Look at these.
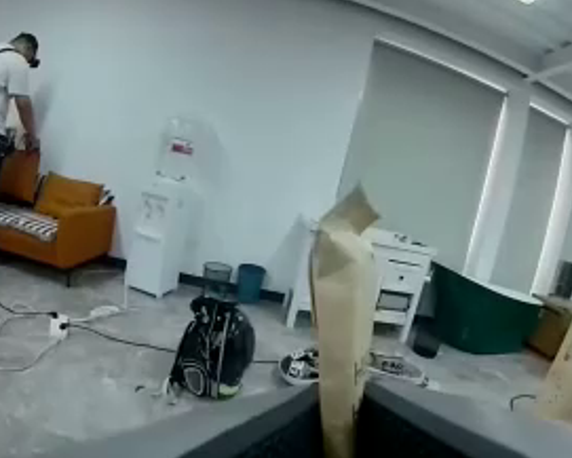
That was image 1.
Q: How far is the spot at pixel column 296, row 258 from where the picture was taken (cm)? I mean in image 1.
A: 279
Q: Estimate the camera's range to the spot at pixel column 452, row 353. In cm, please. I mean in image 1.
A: 233
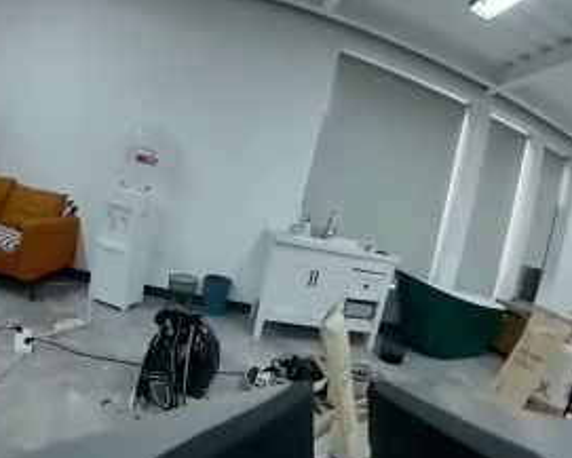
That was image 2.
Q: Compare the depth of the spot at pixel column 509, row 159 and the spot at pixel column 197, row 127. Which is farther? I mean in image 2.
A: spot at pixel column 509, row 159
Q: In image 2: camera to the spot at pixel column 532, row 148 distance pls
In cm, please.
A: 314
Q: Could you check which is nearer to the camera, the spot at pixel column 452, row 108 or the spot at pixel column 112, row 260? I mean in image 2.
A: spot at pixel column 112, row 260
